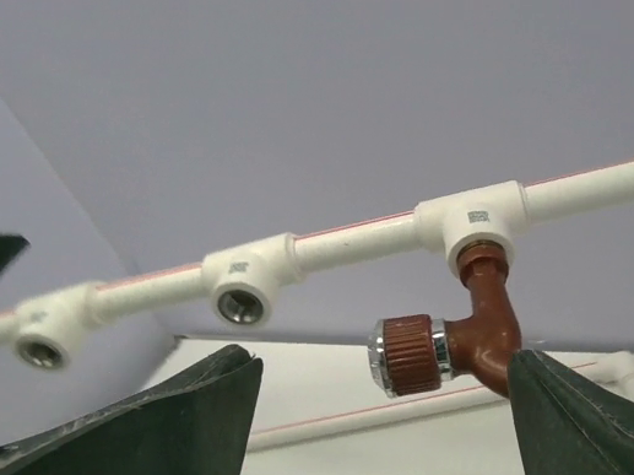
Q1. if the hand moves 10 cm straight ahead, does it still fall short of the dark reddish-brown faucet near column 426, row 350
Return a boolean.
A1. False

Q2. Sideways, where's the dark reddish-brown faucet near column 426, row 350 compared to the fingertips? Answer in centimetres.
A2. Right by 1.8 cm.

